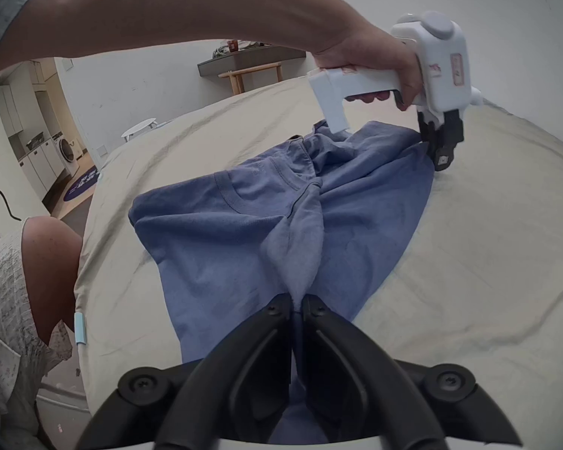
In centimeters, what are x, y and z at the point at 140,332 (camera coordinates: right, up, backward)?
(-15.3, -11.8, -18.0)

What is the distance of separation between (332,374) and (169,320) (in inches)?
7.32

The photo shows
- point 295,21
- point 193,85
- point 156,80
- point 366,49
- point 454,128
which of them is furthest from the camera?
point 193,85

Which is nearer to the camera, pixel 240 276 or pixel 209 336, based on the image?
pixel 209 336

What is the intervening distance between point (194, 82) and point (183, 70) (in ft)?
0.598

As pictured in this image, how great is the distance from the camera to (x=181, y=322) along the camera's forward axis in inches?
7.22

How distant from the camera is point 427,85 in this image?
0.165 meters

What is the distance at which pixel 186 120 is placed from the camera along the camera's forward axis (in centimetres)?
75.4

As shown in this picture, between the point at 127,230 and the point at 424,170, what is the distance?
0.481 metres

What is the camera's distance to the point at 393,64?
0.523ft

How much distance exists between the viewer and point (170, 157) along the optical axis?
1.569 feet

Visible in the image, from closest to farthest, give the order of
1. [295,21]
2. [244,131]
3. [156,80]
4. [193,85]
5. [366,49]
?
[295,21], [366,49], [244,131], [156,80], [193,85]

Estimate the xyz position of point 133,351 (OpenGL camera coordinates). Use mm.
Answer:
(-156, -135, -164)

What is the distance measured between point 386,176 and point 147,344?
349 millimetres

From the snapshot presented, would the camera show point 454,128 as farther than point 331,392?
Yes

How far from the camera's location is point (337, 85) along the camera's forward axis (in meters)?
0.191

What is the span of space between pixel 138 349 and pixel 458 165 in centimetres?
52.6

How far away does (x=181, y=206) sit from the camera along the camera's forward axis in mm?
246

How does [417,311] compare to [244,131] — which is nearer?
[417,311]

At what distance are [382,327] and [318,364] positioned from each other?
107mm

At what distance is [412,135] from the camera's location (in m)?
0.274

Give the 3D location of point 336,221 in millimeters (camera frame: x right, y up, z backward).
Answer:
(62, 4, -233)

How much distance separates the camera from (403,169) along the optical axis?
0.861 feet
